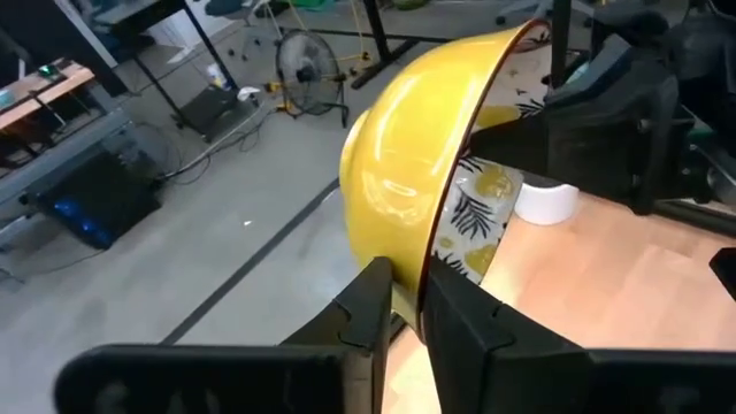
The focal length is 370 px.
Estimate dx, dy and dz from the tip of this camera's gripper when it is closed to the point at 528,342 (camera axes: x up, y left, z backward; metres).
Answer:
(-0.002, -0.015, 0.050)

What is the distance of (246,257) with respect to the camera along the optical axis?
6.305ft

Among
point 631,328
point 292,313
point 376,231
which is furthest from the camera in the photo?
point 292,313

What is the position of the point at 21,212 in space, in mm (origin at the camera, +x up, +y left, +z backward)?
(-8, 2273, -2388)

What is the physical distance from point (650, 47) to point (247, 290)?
5.943 feet

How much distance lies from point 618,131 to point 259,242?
6.411 ft

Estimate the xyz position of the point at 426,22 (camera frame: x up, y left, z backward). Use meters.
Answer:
(1.834, -0.535, -3.596)

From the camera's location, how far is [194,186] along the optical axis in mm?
2541

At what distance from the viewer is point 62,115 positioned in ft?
7.478

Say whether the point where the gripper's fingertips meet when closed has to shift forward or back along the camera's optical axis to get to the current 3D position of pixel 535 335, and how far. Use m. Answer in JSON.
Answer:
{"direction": "back", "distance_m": 0.048}

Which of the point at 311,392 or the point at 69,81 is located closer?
the point at 311,392

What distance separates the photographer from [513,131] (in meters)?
0.169

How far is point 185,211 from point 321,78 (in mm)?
1299

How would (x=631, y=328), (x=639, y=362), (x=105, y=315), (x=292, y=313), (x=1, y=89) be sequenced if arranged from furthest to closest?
(x=1, y=89), (x=105, y=315), (x=292, y=313), (x=631, y=328), (x=639, y=362)

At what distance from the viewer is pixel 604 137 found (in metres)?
0.154

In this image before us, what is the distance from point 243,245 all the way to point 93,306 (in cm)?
90.6

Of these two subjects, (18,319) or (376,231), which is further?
(18,319)

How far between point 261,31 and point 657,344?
493.8 centimetres

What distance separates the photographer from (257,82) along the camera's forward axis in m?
3.441

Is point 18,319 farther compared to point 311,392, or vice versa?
point 18,319

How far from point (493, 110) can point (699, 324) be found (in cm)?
42.7

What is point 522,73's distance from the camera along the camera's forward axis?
0.498 feet

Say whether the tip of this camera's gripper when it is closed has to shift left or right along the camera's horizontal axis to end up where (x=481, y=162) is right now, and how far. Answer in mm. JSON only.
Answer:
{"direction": "right", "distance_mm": 46}

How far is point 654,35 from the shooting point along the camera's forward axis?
16.1cm

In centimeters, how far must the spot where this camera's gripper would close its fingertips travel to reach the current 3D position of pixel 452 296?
3.1

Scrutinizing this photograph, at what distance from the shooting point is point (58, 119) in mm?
2260

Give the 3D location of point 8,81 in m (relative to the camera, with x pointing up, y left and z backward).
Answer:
(0.843, 2.353, -2.393)
